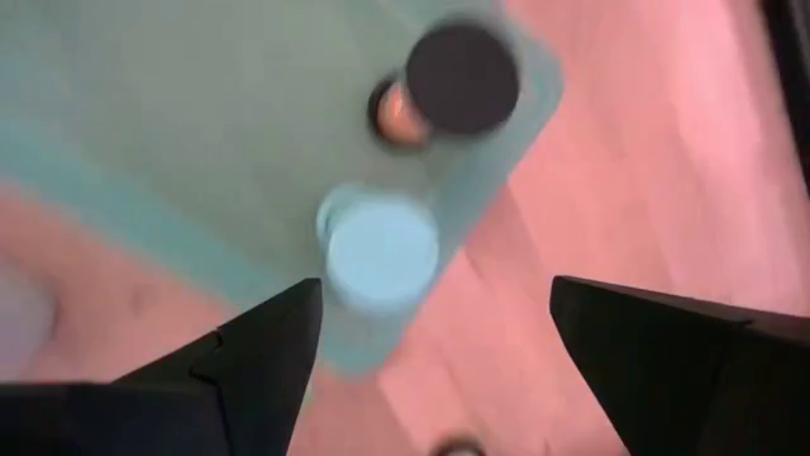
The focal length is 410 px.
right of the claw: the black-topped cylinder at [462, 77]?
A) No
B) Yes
B) Yes
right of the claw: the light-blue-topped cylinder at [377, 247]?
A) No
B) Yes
A) No
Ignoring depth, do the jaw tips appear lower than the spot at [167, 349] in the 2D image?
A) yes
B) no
B) no
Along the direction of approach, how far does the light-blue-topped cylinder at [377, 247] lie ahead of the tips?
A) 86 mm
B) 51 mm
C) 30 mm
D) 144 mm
B) 51 mm
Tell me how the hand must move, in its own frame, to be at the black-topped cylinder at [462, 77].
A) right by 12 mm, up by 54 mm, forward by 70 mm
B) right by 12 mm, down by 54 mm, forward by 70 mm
A) right by 12 mm, up by 54 mm, forward by 70 mm
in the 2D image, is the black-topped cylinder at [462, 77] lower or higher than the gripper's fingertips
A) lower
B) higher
B) higher
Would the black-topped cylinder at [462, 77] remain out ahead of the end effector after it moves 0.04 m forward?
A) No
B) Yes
B) Yes
